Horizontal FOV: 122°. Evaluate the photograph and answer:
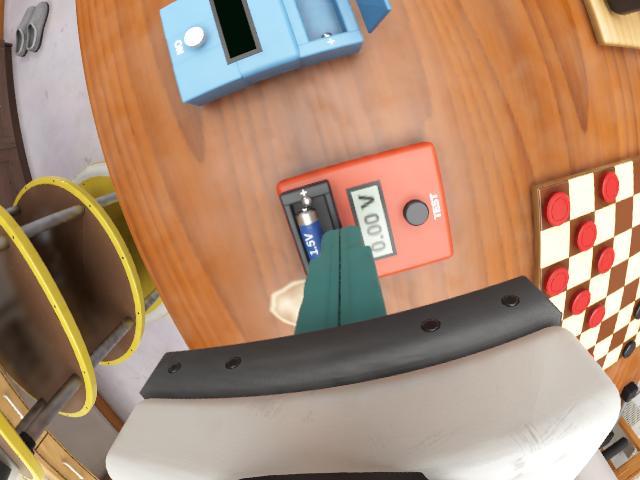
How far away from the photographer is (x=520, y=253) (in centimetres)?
23.0

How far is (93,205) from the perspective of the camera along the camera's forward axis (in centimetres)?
54.8

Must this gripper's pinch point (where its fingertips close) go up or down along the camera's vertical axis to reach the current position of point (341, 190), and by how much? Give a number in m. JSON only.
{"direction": "up", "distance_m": 0.037}

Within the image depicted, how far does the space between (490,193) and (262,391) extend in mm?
226

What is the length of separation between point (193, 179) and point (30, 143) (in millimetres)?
1510

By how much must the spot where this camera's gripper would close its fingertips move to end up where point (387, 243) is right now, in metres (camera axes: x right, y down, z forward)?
(0.032, -0.001, 0.025)

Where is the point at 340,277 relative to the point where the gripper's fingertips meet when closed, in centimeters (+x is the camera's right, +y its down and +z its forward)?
(-0.7, 1.2, -5.8)

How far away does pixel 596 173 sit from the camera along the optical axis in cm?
19.0

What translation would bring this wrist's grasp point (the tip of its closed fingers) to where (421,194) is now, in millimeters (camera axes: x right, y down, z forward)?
(55, -35, 14)

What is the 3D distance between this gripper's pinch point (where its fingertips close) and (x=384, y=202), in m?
0.044

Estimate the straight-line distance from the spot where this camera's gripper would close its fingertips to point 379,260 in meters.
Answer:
0.043

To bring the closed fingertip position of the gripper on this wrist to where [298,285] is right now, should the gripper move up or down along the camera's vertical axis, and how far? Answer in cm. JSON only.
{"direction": "down", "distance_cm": 3.4}

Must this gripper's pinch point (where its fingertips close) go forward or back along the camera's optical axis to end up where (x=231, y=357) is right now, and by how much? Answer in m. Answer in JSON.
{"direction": "back", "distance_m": 0.110}

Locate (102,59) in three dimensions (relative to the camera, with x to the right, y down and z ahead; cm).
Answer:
(-19.2, -15.9, 18.3)

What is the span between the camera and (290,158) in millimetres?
212

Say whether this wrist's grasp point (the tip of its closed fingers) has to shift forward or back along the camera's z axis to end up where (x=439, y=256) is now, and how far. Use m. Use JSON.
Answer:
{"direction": "forward", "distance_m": 0.029}

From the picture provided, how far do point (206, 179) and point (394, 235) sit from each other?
0.147 meters

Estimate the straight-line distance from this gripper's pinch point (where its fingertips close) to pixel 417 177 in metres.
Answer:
0.070

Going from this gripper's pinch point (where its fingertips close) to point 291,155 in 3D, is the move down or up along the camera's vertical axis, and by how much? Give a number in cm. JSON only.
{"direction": "up", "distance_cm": 6.4}

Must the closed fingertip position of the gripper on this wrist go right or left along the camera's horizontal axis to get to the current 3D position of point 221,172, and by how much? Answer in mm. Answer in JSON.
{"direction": "left", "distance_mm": 90}
